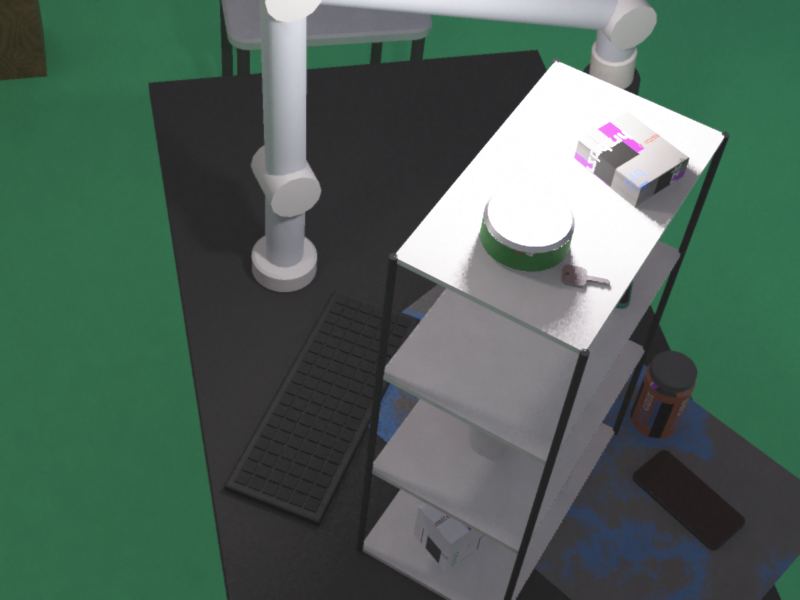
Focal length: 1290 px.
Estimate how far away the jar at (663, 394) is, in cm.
166.6
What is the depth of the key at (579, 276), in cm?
115.6
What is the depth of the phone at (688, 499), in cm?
163.6
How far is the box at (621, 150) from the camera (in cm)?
126.1
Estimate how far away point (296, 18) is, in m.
1.491
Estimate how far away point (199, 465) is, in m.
2.564
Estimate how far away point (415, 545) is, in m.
1.605
